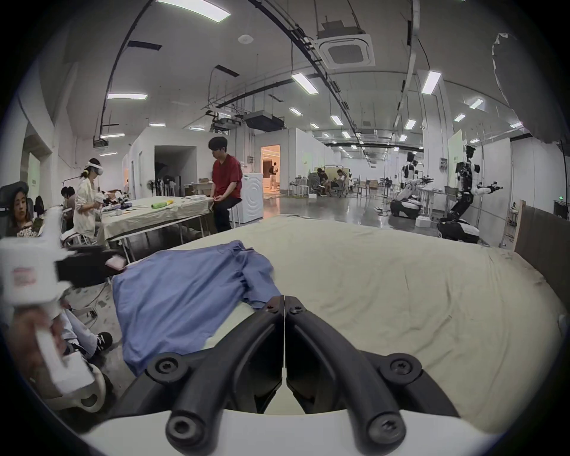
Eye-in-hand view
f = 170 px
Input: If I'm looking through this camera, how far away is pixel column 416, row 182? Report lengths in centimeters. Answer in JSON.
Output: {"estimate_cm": 293.4}
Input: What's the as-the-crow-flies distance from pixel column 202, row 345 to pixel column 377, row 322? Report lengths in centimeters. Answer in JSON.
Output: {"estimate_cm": 33.9}
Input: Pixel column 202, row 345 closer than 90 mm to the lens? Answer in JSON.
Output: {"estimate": false}
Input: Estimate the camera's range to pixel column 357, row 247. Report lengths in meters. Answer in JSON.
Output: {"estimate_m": 0.681}
